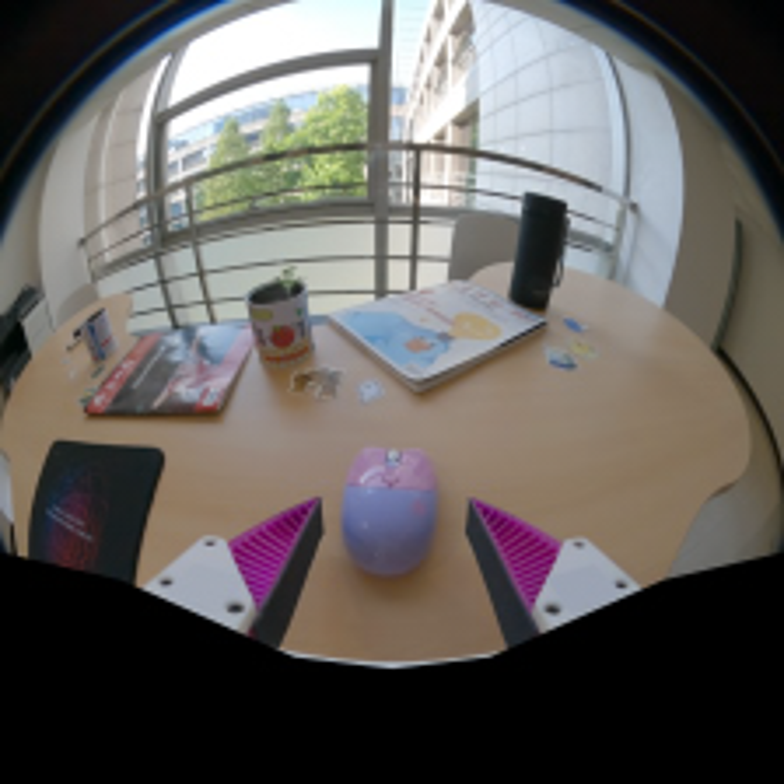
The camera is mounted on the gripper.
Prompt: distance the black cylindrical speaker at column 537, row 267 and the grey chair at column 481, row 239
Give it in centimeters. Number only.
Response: 76.8

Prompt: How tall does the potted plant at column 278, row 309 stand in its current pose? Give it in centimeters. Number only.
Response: 9.0

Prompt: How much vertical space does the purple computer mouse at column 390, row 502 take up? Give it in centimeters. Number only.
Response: 4.3

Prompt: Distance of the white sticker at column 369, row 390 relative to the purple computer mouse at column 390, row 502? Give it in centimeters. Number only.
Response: 16.1

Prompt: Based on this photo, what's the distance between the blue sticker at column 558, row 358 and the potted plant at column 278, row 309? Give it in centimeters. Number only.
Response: 36.2

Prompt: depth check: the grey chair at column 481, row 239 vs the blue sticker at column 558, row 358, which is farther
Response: grey chair

